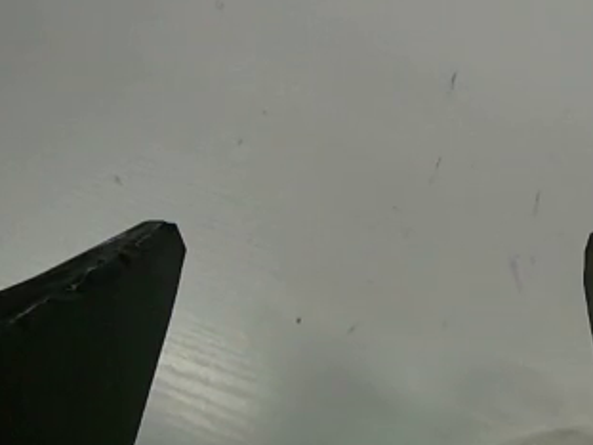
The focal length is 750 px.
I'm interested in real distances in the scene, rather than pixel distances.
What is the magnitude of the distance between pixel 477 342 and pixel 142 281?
29.0cm

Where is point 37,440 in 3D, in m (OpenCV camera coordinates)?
(-0.033, 0.028, 0.104)

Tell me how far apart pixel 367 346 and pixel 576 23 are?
0.827ft

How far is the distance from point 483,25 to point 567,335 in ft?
0.632

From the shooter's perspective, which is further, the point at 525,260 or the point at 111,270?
the point at 525,260

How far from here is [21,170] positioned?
0.381m

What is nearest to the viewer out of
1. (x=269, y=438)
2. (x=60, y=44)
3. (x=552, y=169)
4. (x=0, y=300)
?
(x=0, y=300)

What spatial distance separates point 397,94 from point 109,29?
16.0 cm

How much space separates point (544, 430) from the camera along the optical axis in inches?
15.28

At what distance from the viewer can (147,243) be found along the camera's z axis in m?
0.141

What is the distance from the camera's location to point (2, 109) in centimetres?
38.7

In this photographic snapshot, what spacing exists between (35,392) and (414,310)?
1.007ft

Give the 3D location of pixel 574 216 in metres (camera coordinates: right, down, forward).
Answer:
(0.163, -0.003, 0.424)

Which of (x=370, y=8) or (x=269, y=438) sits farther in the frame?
(x=370, y=8)

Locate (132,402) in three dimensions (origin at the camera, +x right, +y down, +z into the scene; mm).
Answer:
(-27, 30, 137)

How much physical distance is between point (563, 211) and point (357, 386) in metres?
0.159

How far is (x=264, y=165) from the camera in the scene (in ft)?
1.315

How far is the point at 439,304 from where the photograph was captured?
1.303 ft

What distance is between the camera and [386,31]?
0.435m

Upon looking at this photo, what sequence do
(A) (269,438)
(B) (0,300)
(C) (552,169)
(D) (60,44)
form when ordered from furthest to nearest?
1. (C) (552,169)
2. (D) (60,44)
3. (A) (269,438)
4. (B) (0,300)

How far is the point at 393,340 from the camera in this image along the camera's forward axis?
1.273ft

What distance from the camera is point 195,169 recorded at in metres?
0.394

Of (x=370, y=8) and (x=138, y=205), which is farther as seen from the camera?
(x=370, y=8)
